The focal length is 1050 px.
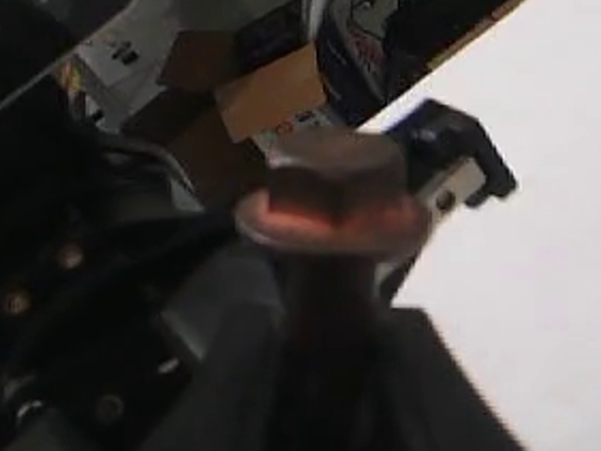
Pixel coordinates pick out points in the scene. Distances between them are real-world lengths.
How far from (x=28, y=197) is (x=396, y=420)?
14.4 centimetres

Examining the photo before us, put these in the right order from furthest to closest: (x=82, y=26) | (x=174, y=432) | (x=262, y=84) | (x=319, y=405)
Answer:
(x=262, y=84) > (x=82, y=26) > (x=319, y=405) > (x=174, y=432)

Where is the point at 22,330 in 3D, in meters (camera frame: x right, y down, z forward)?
(-0.050, 0.019, 0.195)

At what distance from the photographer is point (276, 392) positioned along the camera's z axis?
4.05 inches

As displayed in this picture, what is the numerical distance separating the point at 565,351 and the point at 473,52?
301 mm

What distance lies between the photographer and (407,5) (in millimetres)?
2208

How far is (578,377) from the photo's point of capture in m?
0.448

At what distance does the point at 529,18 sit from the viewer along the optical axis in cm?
69.7

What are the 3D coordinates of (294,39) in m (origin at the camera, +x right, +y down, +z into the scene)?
(-0.013, -0.364, 2.018)

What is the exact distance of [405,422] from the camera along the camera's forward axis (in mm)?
94

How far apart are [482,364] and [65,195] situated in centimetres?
30.6

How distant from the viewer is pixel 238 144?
207.8 cm

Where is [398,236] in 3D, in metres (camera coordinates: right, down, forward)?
(0.010, 0.001, 0.104)

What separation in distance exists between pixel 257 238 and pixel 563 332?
15.16 inches

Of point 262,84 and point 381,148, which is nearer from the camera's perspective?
point 381,148

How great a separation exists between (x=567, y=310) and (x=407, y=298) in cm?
10.1

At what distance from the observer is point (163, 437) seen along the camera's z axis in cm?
9.0

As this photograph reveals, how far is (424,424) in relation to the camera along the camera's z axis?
3.62 inches

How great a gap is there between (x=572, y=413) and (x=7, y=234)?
287 mm

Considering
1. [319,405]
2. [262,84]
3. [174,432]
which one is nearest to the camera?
[174,432]

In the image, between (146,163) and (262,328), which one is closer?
(262,328)

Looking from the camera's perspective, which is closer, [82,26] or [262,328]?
[262,328]

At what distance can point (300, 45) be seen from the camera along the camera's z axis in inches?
79.02
